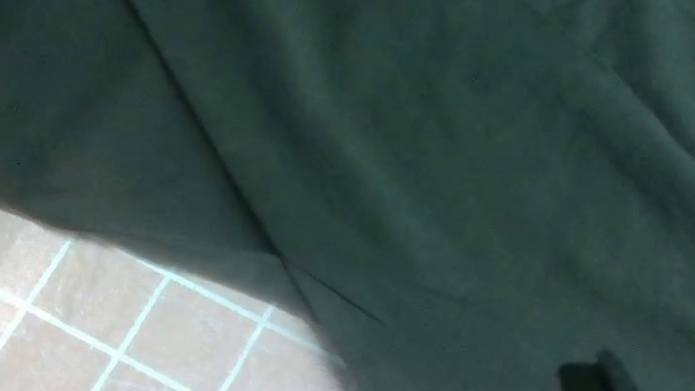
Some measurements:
**Question:** Find the depth of the surface at (153, 146). Report lengths in cm.
**Answer:** 41.8

**Question:** depth of the surface at (660, 211)
Report lengths in cm.
**Answer:** 37.5

**Question:** Straight-line distance, the surface at (153, 146) to the surface at (497, 61) in cm?
**Answer:** 16.4

**Question:** how far is it the surface at (256, 284) to the surface at (660, 211)
Report lengths in cm.
**Answer:** 17.9

**Question:** How far is the surface at (256, 284) from where the picture was taken in cm?
**Answer:** 38.9

**Question:** Between the surface at (517, 162) and the surface at (119, 224), what's the distance in cm?
**Answer:** 18.0

**Question:** Guess how far the surface at (517, 162) is from the lens. Report lengths in cm.
**Answer:** 39.2

